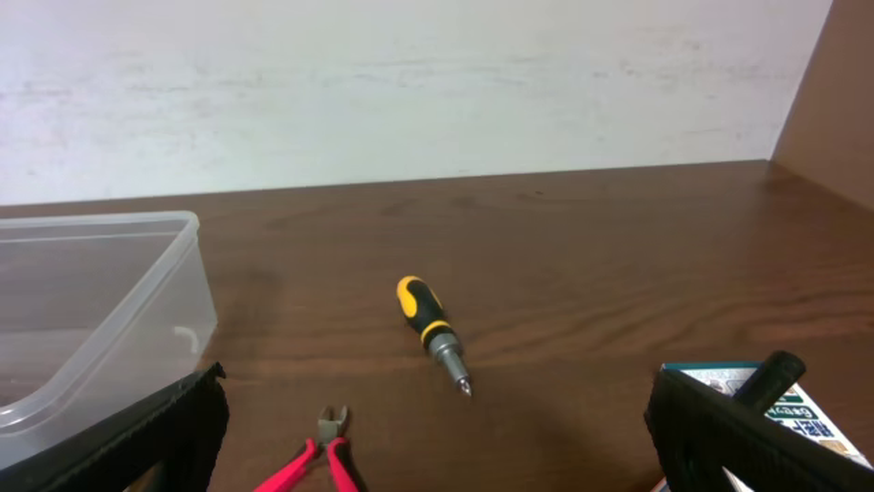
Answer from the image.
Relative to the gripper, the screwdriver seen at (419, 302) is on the left.
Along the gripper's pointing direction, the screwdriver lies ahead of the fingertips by two hundred twenty-eight millimetres.
